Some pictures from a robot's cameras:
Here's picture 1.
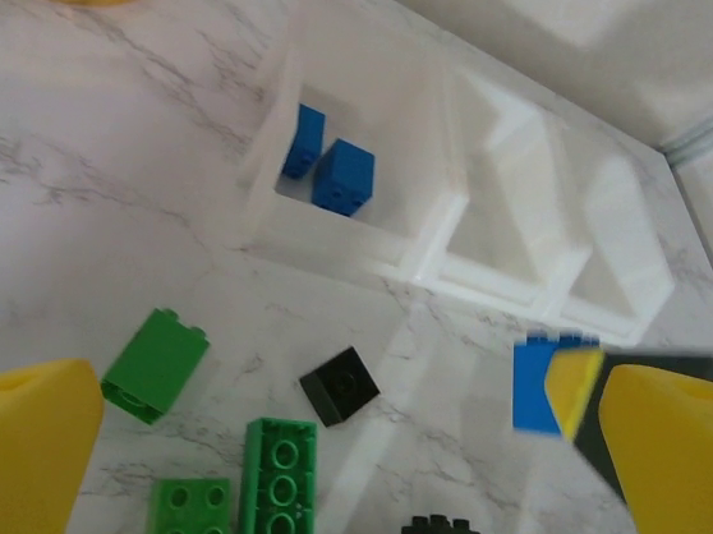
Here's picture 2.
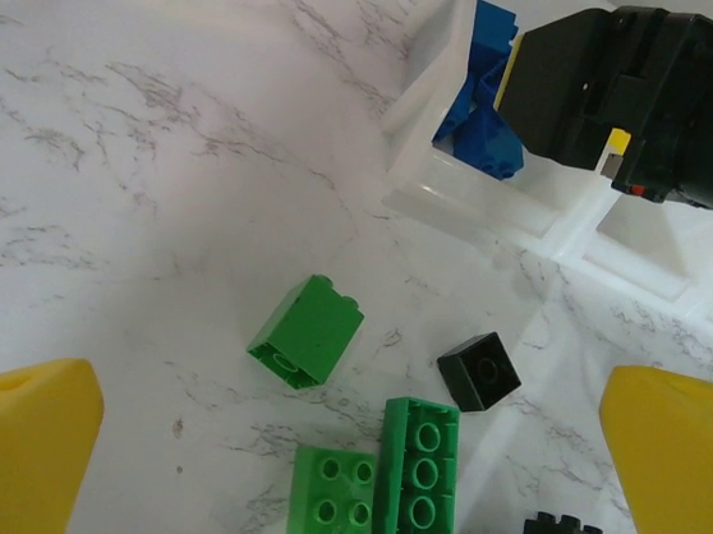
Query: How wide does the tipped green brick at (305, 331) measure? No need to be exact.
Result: Roughly 0.03 m
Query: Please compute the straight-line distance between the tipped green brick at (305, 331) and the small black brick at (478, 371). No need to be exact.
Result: Roughly 0.10 m
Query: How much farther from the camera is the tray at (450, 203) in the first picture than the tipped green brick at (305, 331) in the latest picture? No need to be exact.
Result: 0.10 m
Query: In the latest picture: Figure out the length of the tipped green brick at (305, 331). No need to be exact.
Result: Roughly 0.05 m
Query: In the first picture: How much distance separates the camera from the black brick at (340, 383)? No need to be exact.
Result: Roughly 0.28 m
